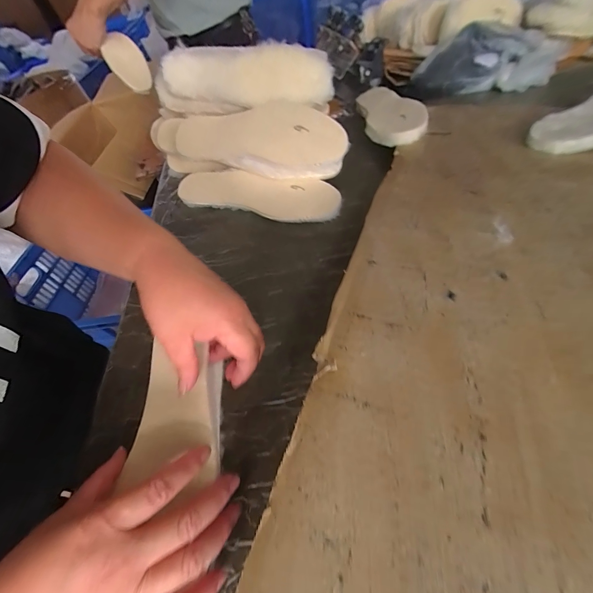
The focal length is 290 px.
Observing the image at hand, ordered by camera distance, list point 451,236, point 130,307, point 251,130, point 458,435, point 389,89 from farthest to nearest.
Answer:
1. point 389,89
2. point 251,130
3. point 130,307
4. point 451,236
5. point 458,435

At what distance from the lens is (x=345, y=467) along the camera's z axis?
0.15 meters

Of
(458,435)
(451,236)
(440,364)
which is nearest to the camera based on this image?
(458,435)

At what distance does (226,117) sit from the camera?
1.521 ft

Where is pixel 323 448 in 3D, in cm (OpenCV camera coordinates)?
(1.5, 8.6, 16.3)

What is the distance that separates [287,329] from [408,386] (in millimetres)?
171

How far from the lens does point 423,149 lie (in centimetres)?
43.3

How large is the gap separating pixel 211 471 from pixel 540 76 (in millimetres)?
803

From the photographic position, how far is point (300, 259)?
39.5cm

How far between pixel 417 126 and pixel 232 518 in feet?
1.79

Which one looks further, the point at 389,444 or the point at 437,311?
the point at 437,311

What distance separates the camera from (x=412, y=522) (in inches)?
5.34

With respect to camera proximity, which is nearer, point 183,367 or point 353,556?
point 353,556

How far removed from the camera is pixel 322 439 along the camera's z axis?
0.17 metres

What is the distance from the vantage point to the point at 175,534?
185mm

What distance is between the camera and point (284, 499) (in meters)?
0.15

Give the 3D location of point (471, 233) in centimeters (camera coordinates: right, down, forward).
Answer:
(17.6, -6.3, 28.9)

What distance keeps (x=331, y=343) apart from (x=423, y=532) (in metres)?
0.12

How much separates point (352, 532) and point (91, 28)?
1116 millimetres

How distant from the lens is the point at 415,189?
1.167ft

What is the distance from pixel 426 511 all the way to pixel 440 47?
31.06 inches

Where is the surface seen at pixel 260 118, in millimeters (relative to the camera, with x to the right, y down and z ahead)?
(-56, -280, 451)
